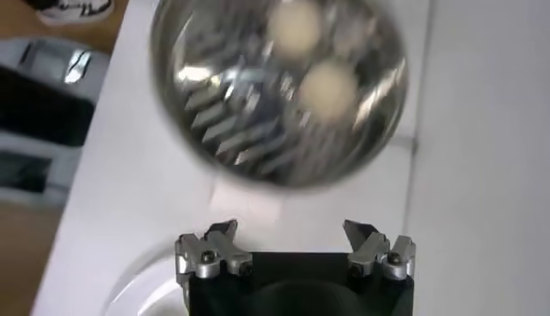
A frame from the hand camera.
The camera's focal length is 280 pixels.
The spot at x=19, y=88 — depth? (in centimeters) Roughly is fine. around 69 cm
Find the distance between the spot at x=338, y=219 and the camera. (in centimeters) Roughly is fine. around 52 cm
Could you tell me how far apart the spot at x=509, y=213 and the spot at x=91, y=295 really are? (in centimeters) Roughly is fine. around 69 cm
Quick one: depth of the spot at x=491, y=196? (in centimeters) Roughly is fine. around 48 cm
